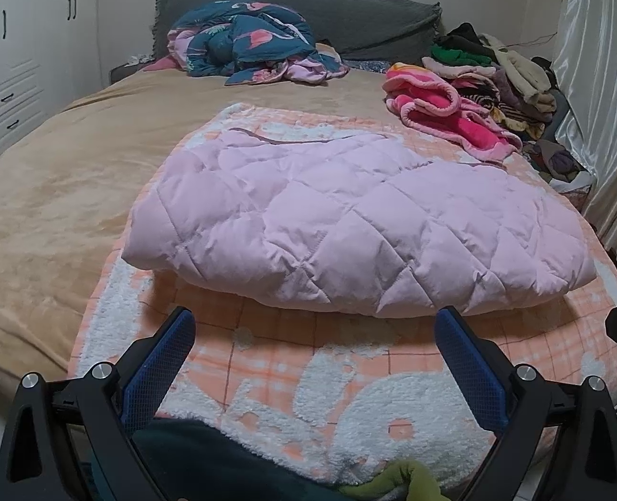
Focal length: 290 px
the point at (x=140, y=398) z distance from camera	6.9 cm
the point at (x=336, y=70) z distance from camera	130.7 cm
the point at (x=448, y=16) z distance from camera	155.7 cm
